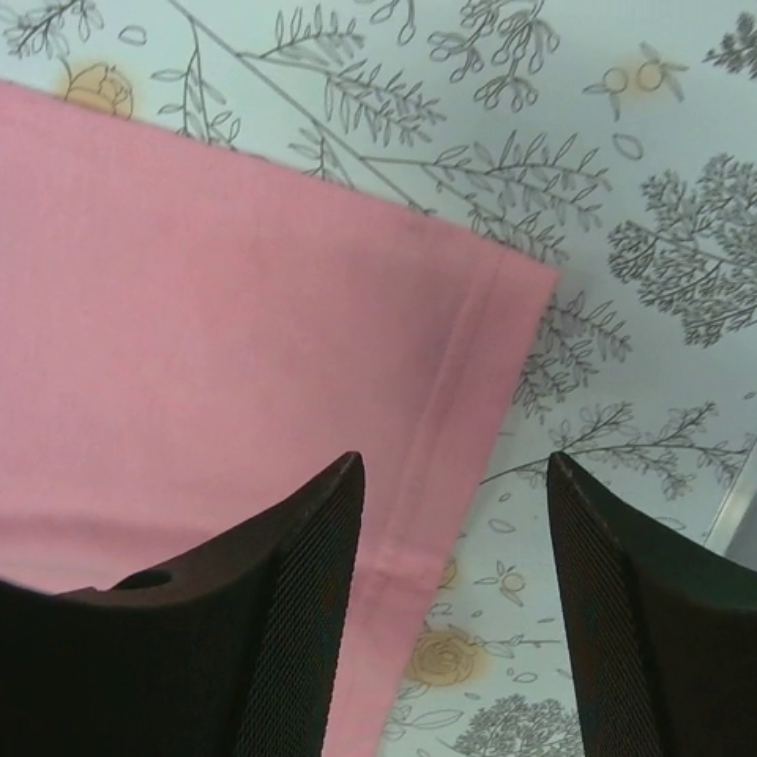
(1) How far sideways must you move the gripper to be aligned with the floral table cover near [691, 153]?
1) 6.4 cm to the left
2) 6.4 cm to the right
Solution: 2
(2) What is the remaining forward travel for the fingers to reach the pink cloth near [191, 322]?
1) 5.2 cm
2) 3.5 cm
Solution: 1
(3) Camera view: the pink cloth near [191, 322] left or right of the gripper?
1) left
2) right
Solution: 1
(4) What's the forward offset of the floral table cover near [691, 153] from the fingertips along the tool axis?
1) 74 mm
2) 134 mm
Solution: 1
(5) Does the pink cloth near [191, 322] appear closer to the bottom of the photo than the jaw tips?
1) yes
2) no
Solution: 2
